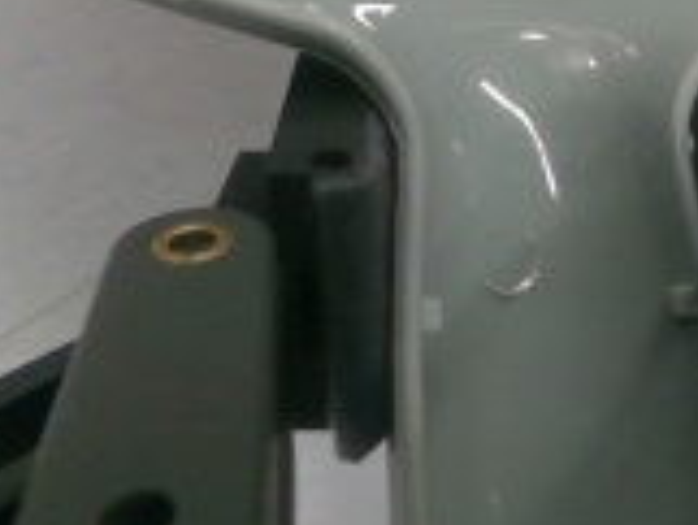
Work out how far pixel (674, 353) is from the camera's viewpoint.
Around 8.7 centimetres
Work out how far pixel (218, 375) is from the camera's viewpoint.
Around 6.4 centimetres
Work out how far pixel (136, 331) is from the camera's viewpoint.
Around 6.9 centimetres
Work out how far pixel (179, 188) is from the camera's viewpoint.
Around 16.3 centimetres
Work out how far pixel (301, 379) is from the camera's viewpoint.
Around 8.6 centimetres
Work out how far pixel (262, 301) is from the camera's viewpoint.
Around 7.1 centimetres
